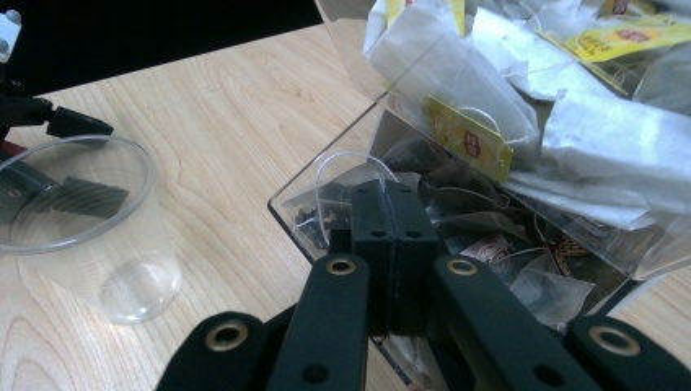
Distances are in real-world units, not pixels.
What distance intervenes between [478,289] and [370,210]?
0.037m

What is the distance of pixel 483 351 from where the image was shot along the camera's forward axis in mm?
52

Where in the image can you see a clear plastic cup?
(74, 196)

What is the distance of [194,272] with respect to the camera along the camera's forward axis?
0.763 feet

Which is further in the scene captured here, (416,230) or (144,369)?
(144,369)

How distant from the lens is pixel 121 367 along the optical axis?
0.627ft

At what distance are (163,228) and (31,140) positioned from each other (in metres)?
0.218

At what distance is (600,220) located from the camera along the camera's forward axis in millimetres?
89

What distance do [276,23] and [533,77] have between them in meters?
0.982

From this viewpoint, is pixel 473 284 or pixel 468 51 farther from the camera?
pixel 468 51

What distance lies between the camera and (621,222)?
0.085 meters

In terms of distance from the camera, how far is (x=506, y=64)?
0.092m

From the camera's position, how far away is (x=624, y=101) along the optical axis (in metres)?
0.080

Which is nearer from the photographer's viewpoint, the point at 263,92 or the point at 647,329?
the point at 647,329

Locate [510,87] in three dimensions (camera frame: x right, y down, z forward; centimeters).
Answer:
(4.3, -2.8, 9.1)

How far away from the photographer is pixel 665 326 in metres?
0.227

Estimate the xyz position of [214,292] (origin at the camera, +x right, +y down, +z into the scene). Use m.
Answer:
(-0.083, 0.062, 0.224)

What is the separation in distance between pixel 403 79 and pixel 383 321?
74mm

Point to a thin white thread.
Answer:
(347, 155)
